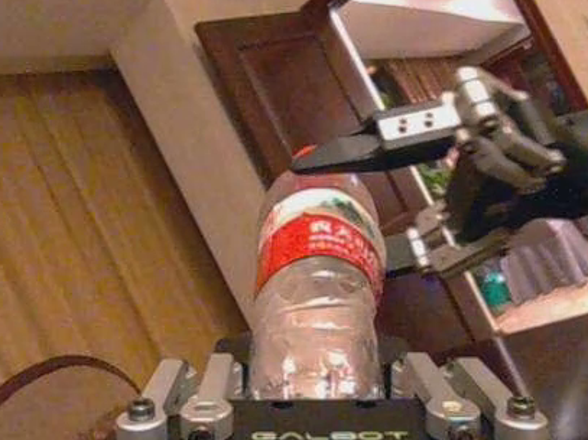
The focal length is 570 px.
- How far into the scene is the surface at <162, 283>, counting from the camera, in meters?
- Approximately 2.312 meters.
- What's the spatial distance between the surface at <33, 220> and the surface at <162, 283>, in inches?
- Straight line: 21.7 inches.
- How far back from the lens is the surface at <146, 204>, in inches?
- 96.3 inches from the camera.
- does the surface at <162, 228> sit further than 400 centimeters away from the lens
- No.
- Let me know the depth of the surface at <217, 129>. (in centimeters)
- Looks like 211.5 centimeters.
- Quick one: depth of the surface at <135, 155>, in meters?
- Estimated at 2.526 meters.
